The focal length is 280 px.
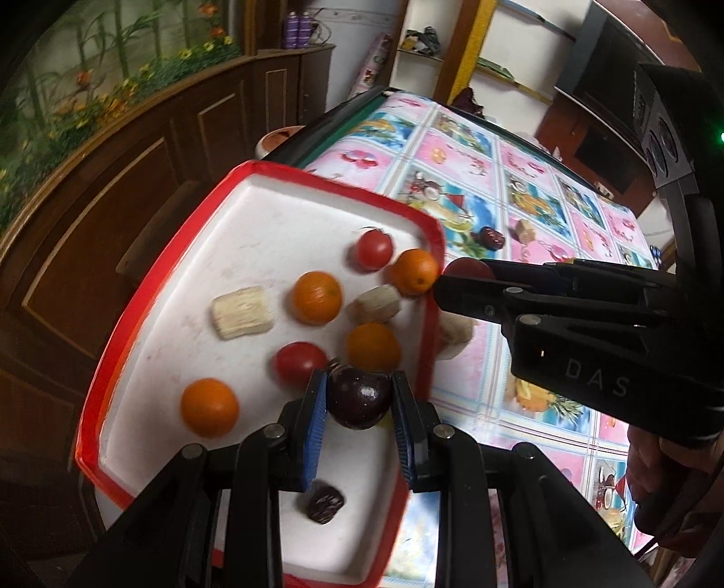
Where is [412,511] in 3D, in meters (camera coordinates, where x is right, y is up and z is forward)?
(0.033, -0.131, 0.140)

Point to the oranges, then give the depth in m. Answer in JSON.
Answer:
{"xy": [316, 297], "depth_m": 0.168}

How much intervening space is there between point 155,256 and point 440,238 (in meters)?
0.617

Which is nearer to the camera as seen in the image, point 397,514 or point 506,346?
point 397,514

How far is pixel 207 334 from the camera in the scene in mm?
170

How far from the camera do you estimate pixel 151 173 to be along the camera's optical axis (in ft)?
2.051

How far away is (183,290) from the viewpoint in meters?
0.181

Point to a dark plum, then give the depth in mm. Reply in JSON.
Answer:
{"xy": [359, 399], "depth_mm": 108}

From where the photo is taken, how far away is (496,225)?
29.6 centimetres

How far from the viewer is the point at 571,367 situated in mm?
58

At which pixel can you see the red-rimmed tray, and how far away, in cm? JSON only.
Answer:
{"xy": [148, 295], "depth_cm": 15.3}

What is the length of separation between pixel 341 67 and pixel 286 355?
1732mm

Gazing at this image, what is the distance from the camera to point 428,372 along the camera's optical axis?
0.163 meters

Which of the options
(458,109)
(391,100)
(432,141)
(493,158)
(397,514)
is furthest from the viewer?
(458,109)

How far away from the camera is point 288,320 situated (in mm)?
186

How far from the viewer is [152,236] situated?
0.539m

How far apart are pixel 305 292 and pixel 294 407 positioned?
8.8 cm

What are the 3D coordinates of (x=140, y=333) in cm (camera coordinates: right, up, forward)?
(-15.2, -1.9, 15.0)

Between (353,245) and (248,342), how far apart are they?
117 millimetres

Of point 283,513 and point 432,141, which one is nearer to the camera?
point 283,513
